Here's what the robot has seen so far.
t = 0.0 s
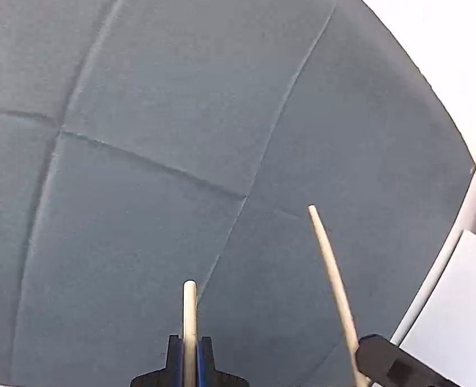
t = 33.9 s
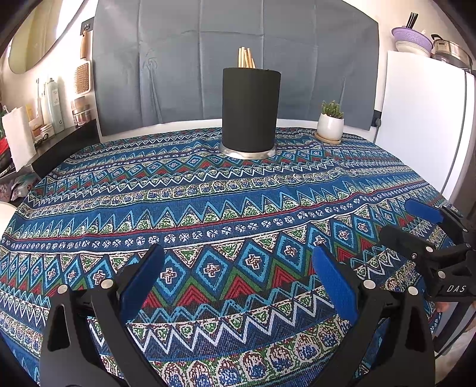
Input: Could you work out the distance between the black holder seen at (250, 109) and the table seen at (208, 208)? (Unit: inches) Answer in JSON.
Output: {"value_in": 7.2}
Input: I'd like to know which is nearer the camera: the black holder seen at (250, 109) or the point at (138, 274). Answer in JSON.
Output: {"value": "point at (138, 274)"}
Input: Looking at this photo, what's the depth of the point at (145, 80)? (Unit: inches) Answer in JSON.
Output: {"value_in": 17.5}
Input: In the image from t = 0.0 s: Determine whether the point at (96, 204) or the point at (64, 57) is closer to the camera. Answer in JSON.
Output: {"value": "point at (64, 57)"}
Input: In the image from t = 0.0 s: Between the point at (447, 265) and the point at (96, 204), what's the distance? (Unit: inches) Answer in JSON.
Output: {"value_in": 32.5}
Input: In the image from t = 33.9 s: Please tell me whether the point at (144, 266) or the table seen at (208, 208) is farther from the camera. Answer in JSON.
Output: {"value": "table seen at (208, 208)"}
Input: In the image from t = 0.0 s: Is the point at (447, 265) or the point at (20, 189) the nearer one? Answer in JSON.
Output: {"value": "point at (20, 189)"}
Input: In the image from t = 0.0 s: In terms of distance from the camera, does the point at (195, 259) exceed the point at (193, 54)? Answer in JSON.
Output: {"value": true}
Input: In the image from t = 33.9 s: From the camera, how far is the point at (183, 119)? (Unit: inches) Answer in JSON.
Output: {"value_in": 21.7}
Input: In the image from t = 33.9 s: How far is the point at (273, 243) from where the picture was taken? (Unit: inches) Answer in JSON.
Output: {"value_in": 6.7}
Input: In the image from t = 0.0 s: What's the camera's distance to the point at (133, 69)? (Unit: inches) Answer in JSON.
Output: {"value_in": 11.1}
